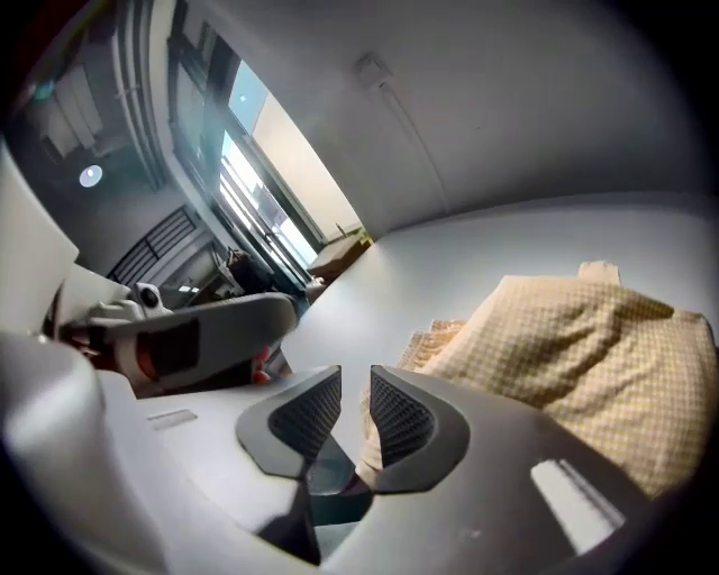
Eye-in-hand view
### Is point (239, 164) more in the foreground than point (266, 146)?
No.

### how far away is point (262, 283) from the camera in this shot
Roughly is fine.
Around 2826 mm.

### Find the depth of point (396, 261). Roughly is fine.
Around 472 mm.

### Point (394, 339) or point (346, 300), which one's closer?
Point (394, 339).

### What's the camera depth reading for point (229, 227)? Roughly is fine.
Around 3003 mm.

